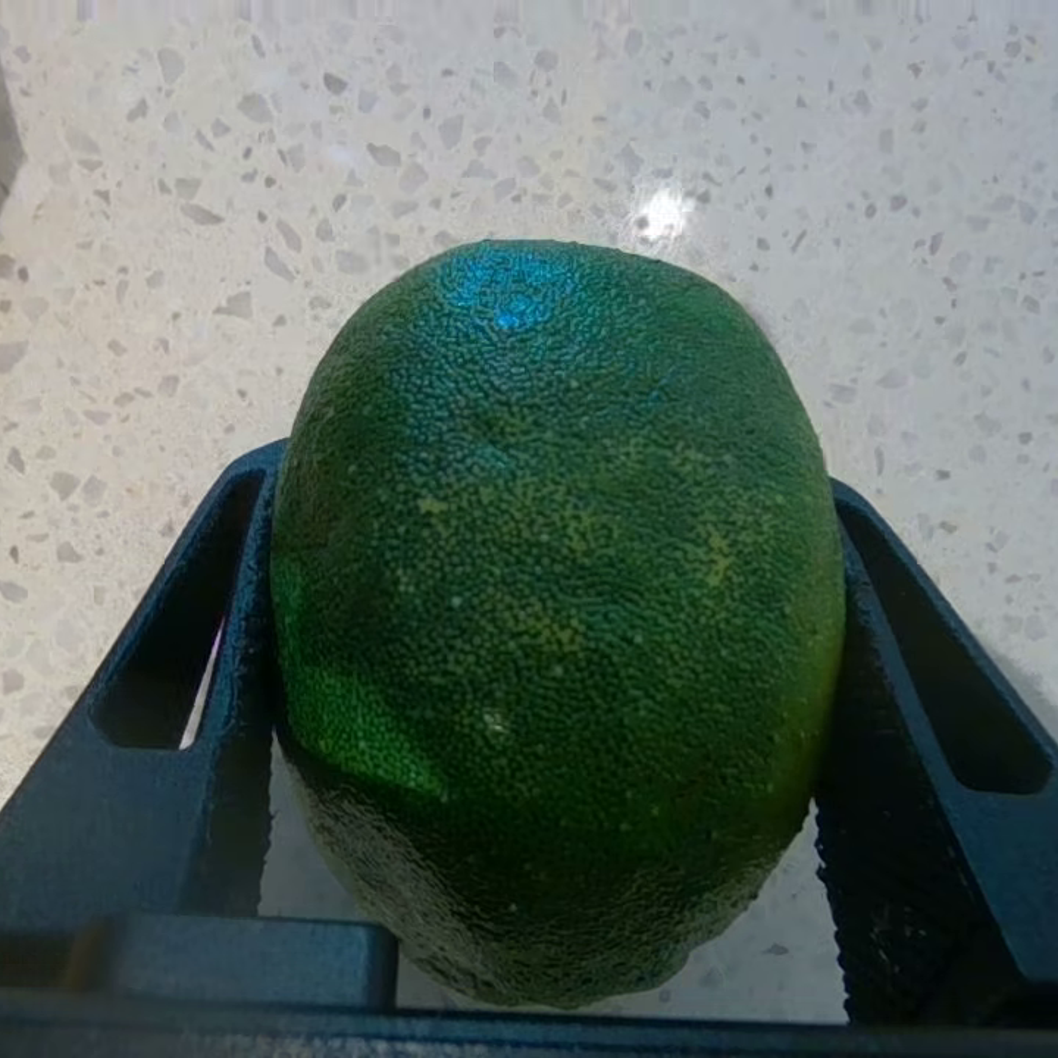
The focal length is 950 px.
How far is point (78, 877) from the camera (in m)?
0.070
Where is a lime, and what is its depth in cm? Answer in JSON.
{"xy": [550, 617], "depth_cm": 7.8}
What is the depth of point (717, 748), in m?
0.080
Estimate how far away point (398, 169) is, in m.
0.159
